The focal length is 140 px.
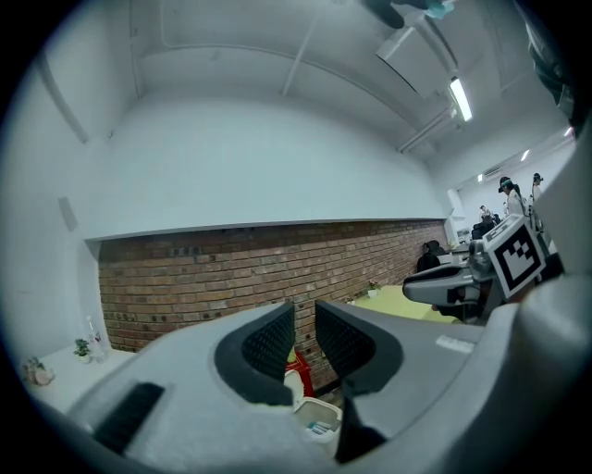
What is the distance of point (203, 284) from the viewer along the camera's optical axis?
73.3 cm

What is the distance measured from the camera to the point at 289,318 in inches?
3.74

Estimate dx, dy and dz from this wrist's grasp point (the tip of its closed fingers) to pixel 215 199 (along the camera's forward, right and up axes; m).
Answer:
(0.637, -0.498, 0.260)

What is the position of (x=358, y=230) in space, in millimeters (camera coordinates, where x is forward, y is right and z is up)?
(1284, 572, 42)

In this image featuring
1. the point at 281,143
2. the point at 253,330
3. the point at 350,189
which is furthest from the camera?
the point at 350,189

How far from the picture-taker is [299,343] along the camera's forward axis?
2.737ft

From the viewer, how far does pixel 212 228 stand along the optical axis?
2.429 ft

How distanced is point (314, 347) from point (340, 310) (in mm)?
1112

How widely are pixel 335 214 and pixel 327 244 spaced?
0.832 ft

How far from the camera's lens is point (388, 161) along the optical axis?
1.684 m

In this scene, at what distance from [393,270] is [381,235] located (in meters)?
0.416

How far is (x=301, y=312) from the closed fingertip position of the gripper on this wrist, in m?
0.932

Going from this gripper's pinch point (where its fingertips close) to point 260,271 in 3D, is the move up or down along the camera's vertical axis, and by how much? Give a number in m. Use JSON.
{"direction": "down", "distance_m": 0.191}

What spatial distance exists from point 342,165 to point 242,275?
4.181 ft

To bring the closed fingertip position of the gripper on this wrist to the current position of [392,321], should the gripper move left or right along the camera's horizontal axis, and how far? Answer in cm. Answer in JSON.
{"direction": "right", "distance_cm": 4.0}

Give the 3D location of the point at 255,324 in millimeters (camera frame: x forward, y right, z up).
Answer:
(71, -25, -52)

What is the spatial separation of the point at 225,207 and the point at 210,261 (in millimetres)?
348

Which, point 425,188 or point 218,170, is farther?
point 425,188

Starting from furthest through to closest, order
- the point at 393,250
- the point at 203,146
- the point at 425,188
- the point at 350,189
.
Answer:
the point at 425,188
the point at 393,250
the point at 350,189
the point at 203,146

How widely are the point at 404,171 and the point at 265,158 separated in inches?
87.29

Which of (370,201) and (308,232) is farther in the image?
(370,201)

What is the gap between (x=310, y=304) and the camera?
3.087ft

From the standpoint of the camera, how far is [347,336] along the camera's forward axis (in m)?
0.063

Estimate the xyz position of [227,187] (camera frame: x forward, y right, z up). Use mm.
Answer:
(787, -442, 290)

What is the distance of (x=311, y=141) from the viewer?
45.95 inches

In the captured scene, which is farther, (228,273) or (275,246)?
(275,246)

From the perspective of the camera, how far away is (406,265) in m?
1.468
